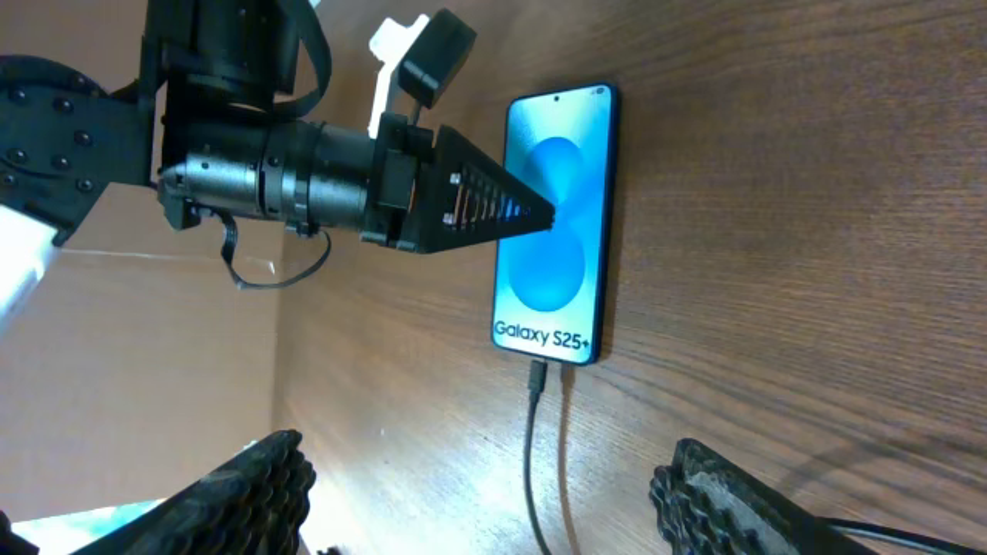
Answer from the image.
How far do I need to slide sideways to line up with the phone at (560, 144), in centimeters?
right 4.1

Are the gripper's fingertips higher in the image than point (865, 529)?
yes

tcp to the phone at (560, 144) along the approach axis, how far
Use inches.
9.1

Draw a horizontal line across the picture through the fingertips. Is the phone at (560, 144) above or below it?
above

